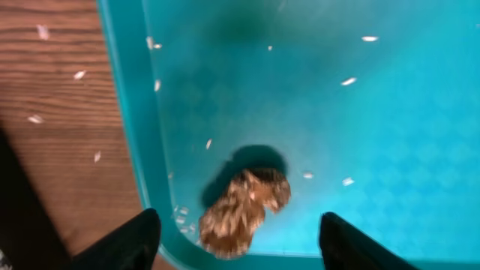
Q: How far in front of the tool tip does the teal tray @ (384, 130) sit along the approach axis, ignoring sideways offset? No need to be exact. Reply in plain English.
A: Projected onto the approach axis, the distance from the fingertips to the teal tray comes to 6 centimetres.
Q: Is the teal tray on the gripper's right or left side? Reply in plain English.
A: The teal tray is positioned to the gripper's right.
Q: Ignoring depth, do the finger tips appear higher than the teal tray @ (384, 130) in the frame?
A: No.
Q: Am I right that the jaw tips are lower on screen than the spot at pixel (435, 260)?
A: No.
